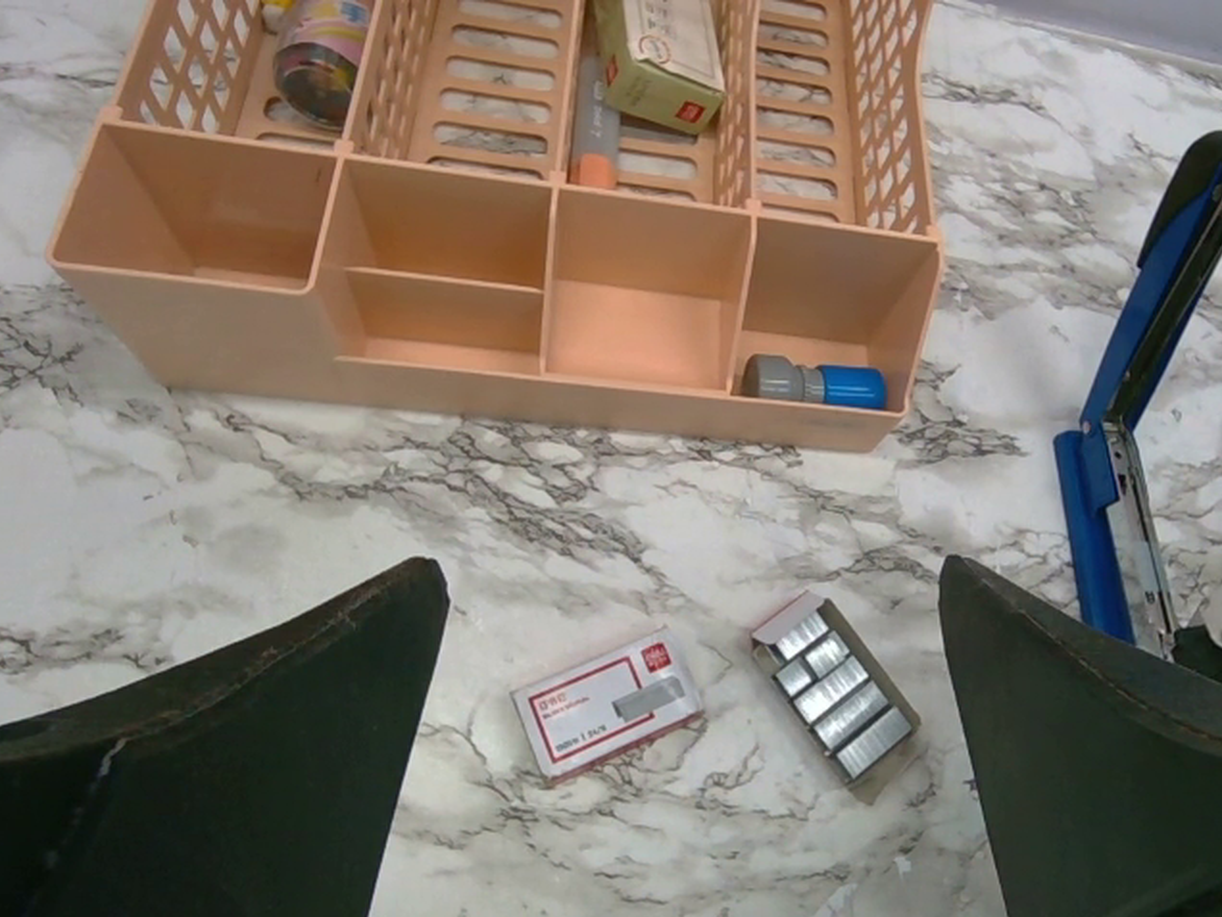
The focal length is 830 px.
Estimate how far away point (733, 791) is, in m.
0.340
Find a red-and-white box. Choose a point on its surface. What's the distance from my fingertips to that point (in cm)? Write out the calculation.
Where the fingertips would meet: at (689, 577), depth ≈ 14.9 cm
Red-and-white box: at (611, 702), depth ≈ 32.8 cm
Ahead = object depth - fingertip depth = 32.8 - 14.9 = 17.9 cm
Right of the fingertips ≈ -3.9 cm
Down from the fingertips ≈ 7.2 cm
Distance = √(ahead² + right² + down²) = √(17.9² + (-3.9)² + 7.2²) = 19.7 cm
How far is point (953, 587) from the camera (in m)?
0.140
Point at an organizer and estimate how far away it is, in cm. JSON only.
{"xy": [469, 254], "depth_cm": 36.1}
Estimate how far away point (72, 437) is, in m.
0.337
